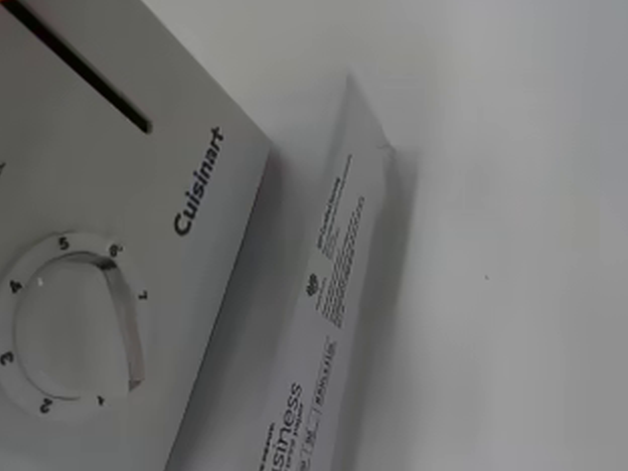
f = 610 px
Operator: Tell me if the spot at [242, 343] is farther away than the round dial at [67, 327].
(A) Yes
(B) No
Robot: A
